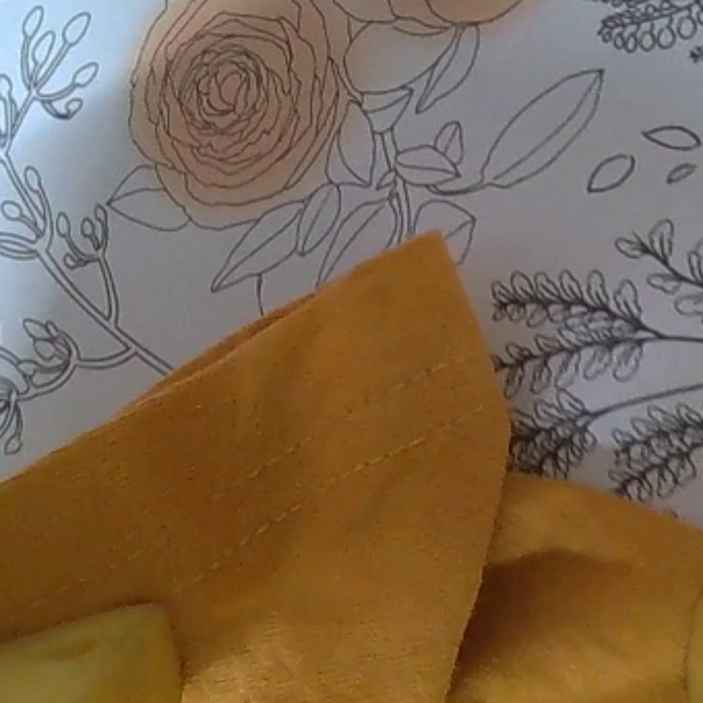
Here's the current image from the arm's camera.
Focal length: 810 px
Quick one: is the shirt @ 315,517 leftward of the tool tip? Yes
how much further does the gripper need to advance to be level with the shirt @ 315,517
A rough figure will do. Approx. 1 cm
